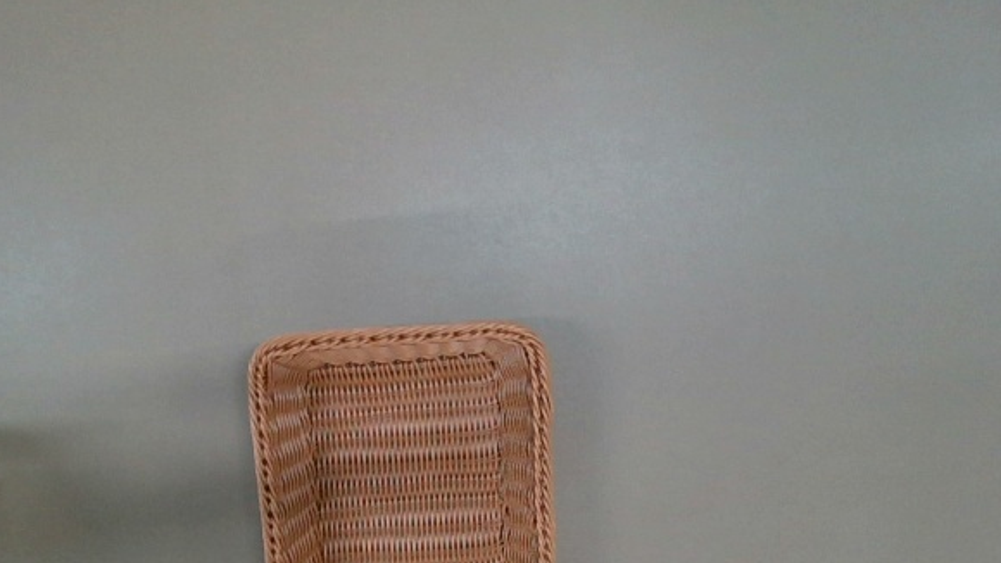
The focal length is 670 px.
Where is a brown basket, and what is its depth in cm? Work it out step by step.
Position in the image: (401, 439)
Edge pixels: (265, 530), (551, 511)
Span in pixels = √((551 − 265)² + (530 − 511)²) = 287 px
Real span ≈ 24.2 cm
Distance from the camera = focal length × real span / span in pixels = 670 × 24.2 / 287 = 56.5 cm
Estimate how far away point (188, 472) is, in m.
0.614
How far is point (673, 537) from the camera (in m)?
0.625
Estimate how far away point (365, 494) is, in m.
0.614
